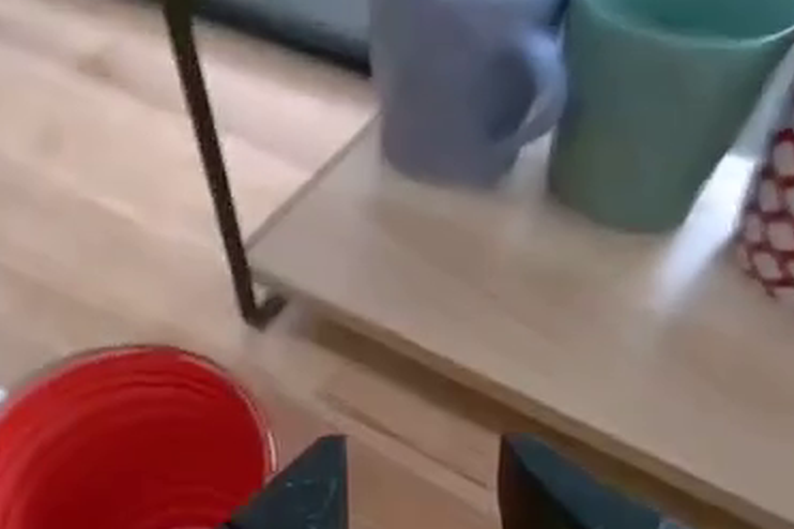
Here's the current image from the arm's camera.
left shift needed to align gripper with the red mug at (116, 457)? (Y/N) Y.
Determine if the end effector, advanced 70 millimetres along its pointing direction, would still be short of the red mug at (116, 457). (Y/N) Y.
